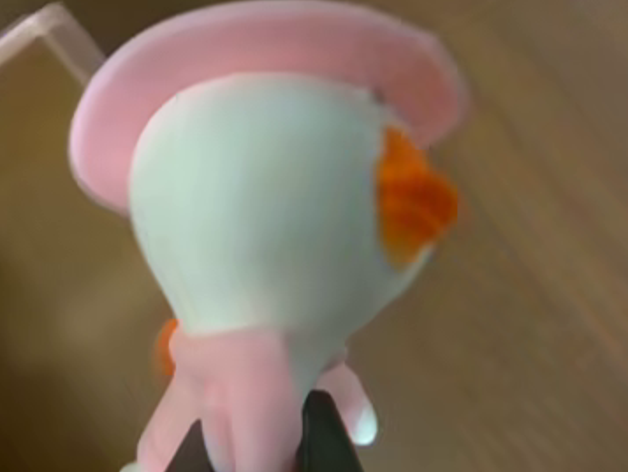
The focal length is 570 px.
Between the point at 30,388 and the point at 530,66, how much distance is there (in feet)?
1.098

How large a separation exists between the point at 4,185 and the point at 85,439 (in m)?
0.148

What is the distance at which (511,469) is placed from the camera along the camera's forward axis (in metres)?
0.331

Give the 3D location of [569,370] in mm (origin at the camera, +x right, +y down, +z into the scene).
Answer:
(139, 75, 339)

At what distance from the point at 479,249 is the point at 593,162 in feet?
0.270

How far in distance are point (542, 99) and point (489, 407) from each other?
0.176 meters

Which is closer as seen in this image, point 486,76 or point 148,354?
point 148,354

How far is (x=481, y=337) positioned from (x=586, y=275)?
69 mm

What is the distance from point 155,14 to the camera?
0.317 meters

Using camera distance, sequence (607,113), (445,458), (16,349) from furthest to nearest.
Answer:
1. (607,113)
2. (445,458)
3. (16,349)

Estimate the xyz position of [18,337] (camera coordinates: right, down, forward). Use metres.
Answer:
(-0.163, 0.056, 0.295)

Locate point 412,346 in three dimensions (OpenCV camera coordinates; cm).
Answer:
(5.3, 6.1, 32.7)

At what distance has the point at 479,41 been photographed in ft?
1.125

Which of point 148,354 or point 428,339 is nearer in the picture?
point 148,354

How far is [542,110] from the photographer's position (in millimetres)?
346

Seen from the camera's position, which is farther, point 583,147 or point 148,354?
point 583,147

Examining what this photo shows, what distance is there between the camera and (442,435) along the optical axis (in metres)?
0.327

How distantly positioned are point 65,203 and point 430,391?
22.8cm

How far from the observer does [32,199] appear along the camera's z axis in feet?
0.984

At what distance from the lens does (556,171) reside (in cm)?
34.5

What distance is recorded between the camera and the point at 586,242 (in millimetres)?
345

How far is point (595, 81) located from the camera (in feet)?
1.152

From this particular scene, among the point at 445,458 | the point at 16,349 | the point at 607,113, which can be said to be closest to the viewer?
the point at 16,349
